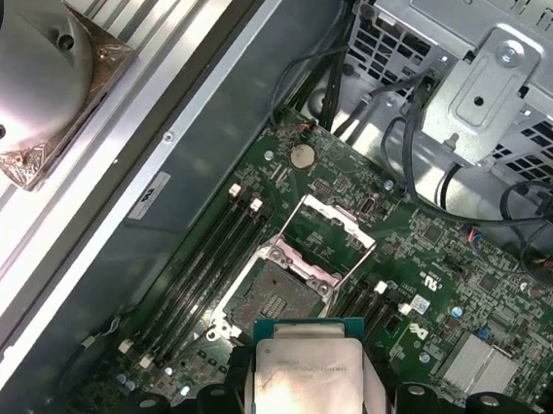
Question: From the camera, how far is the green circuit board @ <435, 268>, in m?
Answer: 0.306

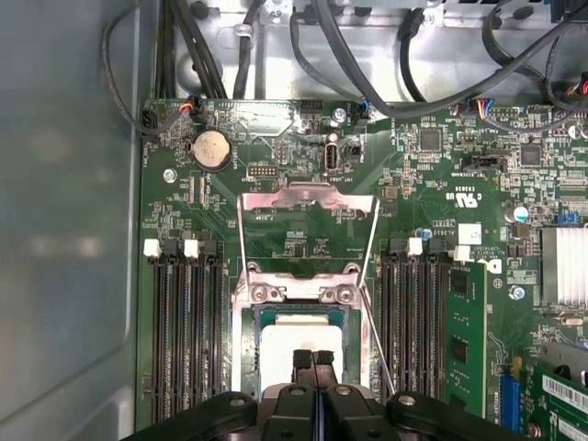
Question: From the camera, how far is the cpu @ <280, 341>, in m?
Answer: 0.191

